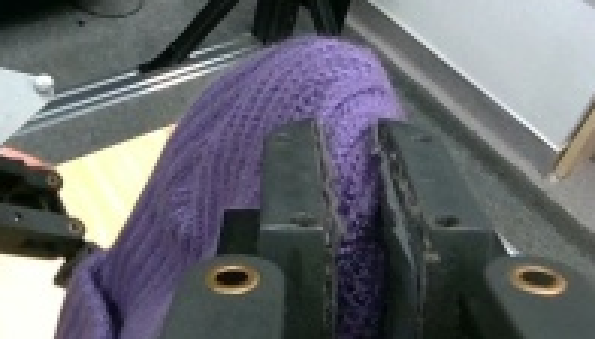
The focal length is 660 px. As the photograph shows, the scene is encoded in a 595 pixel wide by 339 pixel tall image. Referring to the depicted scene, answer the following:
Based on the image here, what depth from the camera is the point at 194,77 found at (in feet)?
5.218

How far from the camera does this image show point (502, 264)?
0.238 ft

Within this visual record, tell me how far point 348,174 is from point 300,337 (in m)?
0.033

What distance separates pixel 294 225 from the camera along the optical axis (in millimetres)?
79

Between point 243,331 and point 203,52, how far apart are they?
1.618 meters

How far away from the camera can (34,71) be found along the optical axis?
4.851 ft

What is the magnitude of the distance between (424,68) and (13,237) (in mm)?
1577

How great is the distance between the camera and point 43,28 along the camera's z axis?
1.587 m

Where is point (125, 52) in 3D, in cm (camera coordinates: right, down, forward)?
(-42.0, -28.5, 158.5)

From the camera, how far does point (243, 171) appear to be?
13.3 centimetres

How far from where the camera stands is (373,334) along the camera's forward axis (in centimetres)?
9.4

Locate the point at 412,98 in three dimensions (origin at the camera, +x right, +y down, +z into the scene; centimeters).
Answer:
(29.8, -18.6, 170.1)

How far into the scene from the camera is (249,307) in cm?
6.5

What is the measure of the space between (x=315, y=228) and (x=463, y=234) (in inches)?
0.68

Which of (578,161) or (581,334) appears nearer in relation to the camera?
(581,334)

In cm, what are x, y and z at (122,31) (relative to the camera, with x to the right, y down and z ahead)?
(-44.2, -34.8, 163.6)

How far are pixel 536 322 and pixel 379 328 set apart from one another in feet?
0.113

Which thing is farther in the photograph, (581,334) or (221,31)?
(221,31)

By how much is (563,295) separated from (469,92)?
5.370 ft

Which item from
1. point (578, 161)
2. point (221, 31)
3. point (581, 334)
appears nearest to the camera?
point (581, 334)

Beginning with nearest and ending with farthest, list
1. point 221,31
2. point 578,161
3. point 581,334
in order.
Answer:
1. point 581,334
2. point 578,161
3. point 221,31

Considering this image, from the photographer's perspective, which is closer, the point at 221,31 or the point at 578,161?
the point at 578,161

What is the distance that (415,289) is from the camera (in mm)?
79
